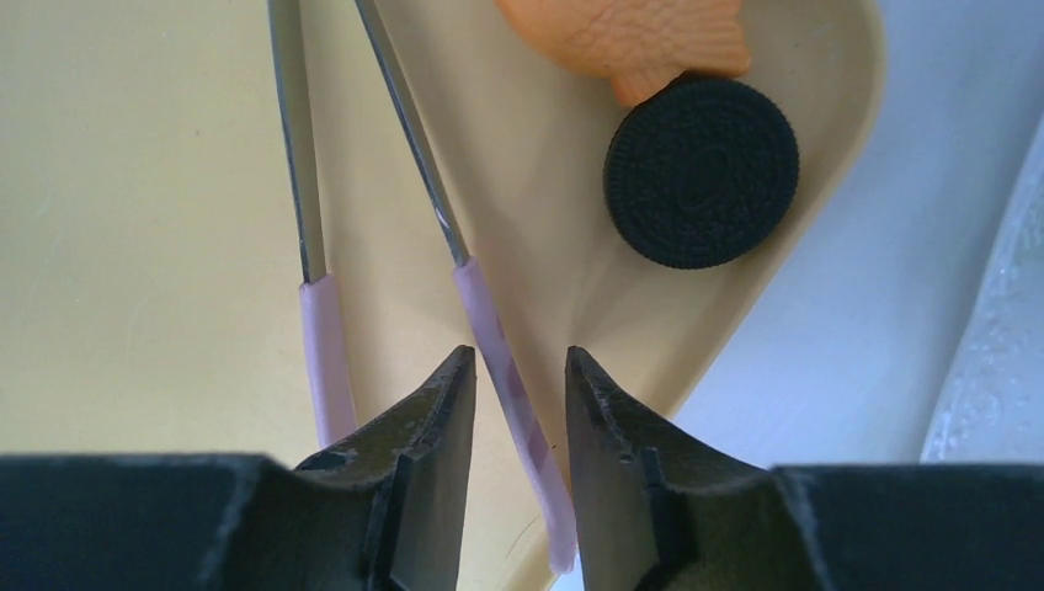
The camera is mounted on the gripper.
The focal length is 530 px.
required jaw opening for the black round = 0.046 metres
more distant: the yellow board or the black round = The yellow board
